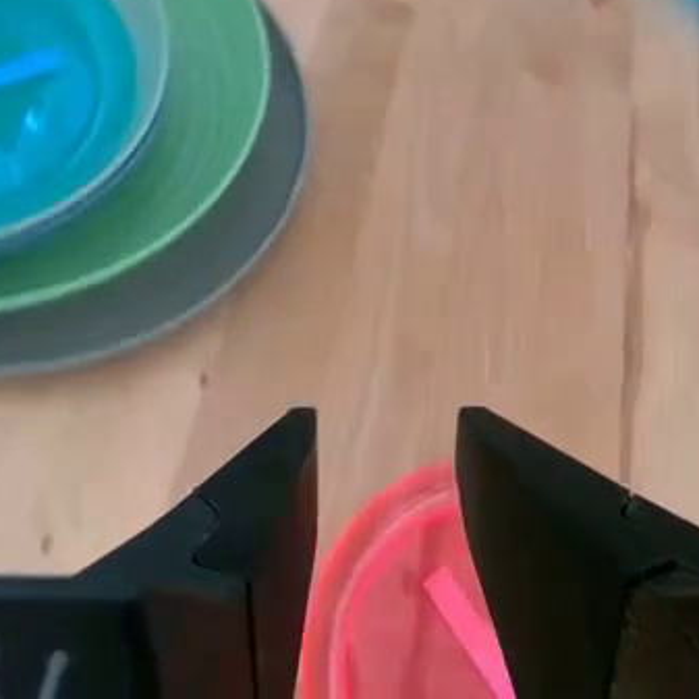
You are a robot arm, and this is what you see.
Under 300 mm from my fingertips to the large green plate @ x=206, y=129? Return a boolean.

True

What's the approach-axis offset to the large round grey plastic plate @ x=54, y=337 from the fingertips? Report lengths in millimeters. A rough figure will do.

138

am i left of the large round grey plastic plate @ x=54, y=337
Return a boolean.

False

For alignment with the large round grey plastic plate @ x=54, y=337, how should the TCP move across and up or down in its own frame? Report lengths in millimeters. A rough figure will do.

left 112; down 32

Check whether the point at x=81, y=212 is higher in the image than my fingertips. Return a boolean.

True

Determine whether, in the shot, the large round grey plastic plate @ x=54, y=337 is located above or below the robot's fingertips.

Above

